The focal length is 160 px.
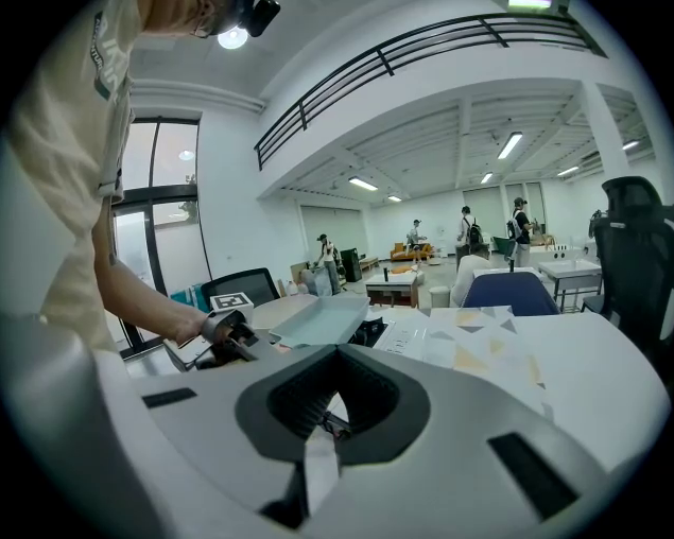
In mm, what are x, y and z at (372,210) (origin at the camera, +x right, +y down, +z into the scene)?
(1334, -2243, 5790)

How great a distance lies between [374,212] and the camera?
18.780ft

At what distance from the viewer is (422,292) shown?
290.4 centimetres

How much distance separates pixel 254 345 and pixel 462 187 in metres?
6.368

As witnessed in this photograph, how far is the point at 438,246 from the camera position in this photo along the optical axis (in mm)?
4877

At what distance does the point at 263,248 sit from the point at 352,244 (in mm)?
3125

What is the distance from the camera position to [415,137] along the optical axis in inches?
77.63

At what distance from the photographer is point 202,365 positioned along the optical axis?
0.148 meters

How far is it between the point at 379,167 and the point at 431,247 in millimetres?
3328

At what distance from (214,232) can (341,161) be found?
2657 millimetres

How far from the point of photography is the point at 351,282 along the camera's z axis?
4500 millimetres

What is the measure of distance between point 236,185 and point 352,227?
3.806 metres

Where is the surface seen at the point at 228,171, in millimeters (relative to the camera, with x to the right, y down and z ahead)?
(-2128, -1915, 2478)

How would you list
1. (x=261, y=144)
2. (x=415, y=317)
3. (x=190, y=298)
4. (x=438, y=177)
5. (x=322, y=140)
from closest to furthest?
(x=415, y=317) < (x=190, y=298) < (x=322, y=140) < (x=261, y=144) < (x=438, y=177)

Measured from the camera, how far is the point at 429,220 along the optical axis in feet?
15.933

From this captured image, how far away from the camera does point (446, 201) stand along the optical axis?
4.432 metres

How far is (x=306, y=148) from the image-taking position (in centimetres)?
190.9

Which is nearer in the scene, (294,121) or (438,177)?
(294,121)

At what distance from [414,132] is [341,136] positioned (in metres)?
1.267

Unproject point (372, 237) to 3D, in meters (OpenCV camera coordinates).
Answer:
(1.337, -1.236, 5.947)

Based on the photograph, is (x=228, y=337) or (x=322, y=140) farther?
(x=322, y=140)

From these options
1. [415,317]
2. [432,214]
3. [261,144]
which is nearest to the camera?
[415,317]

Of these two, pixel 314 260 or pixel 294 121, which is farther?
pixel 314 260
